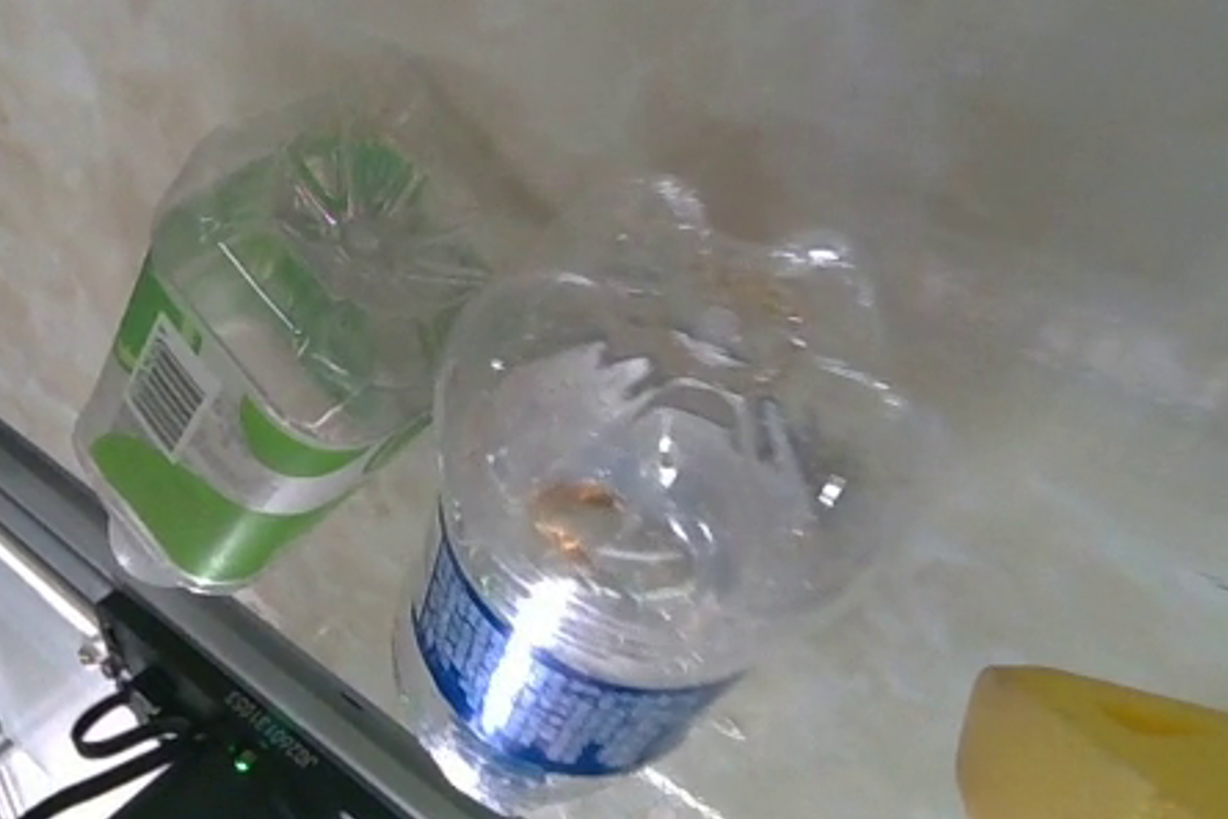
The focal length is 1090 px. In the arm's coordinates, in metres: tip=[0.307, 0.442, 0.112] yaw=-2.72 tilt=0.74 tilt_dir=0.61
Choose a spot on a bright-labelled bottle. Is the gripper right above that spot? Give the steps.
Bright-labelled bottle: at (329, 230)
Where the gripper would land: (914, 278)
Offset right in the picture: about -0.090 m
Offset up in the picture: about -0.012 m, after correcting for the viewing angle (in raw pixels, the point is above the landing spot)
Picture right, in the arm's axes = (cos(yaw), sin(yaw)) = (cos(-2.72), sin(-2.72)) = (-0.912, -0.409)
Picture up, in the arm's axes = (-sin(yaw), cos(yaw)) = (0.409, -0.912)
Move = offset right * picture right + offset up * picture up = -0.090 * (-0.912, -0.409) + (-0.012) * (0.409, -0.912) = (0.077, 0.048) m
New position = tip + move = (0.307, 0.442) + (0.077, 0.048) = (0.384, 0.490) m
Distance to move = sqrt(0.077^2 + 0.048^2) = 0.091 m
Lined up (within 0.02 m)? 0.091 >= 0.02, so no
